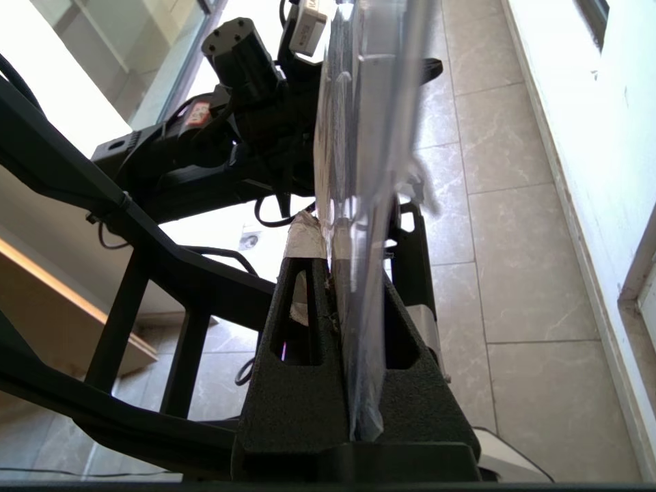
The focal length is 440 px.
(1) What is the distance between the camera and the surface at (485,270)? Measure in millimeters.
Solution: Around 1541 mm.
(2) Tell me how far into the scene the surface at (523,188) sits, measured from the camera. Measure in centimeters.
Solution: The depth is 170.8 cm.
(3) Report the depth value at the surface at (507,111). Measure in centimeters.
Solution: Close to 199.5 cm.
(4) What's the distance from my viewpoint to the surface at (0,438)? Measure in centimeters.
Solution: It's 160.9 cm away.
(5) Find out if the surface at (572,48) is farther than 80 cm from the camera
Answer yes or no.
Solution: Yes
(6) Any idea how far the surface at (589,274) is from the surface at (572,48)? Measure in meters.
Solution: 0.642 m or so.
